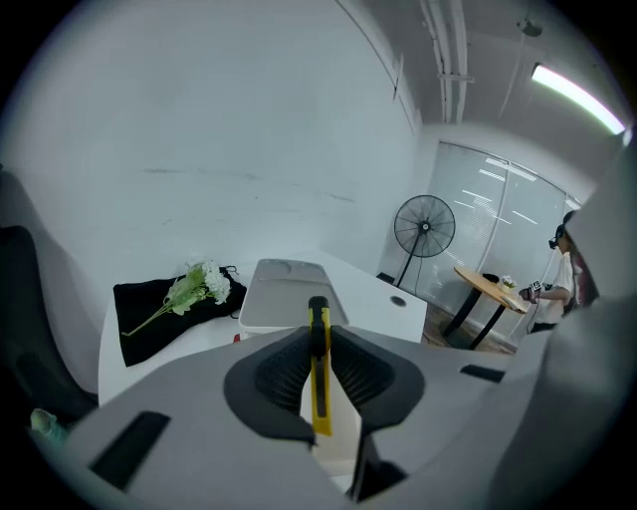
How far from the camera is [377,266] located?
2.087 metres

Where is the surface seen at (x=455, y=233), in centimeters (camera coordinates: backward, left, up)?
(-165.8, -190.8, 29.2)

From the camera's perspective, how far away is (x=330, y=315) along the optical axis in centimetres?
27.7

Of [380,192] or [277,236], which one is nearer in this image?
[277,236]

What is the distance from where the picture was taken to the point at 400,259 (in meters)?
2.169

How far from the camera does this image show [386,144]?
3.204 feet

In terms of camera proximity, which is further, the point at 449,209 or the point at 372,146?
the point at 449,209

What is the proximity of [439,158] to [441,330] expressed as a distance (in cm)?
231.2

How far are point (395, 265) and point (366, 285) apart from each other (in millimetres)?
1944

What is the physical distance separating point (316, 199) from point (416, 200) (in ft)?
5.426

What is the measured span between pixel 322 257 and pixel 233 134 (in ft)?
2.047

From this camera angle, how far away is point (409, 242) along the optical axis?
5.896ft

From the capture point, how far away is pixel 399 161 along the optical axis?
1295 mm

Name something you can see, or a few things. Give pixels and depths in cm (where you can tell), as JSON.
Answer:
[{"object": "yellow utility knife", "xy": [318, 383]}, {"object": "standing fan", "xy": [425, 231], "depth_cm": 163.0}, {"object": "round wooden table", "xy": [488, 287]}, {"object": "grey box", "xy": [287, 296], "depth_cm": 30.3}]

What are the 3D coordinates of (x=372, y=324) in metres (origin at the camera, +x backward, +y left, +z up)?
(-0.385, -0.152, -0.196)

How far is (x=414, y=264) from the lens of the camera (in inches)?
81.56

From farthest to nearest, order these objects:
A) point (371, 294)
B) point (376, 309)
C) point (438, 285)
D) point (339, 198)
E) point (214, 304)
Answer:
1. point (438, 285)
2. point (339, 198)
3. point (371, 294)
4. point (376, 309)
5. point (214, 304)

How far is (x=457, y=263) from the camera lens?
169.6 centimetres
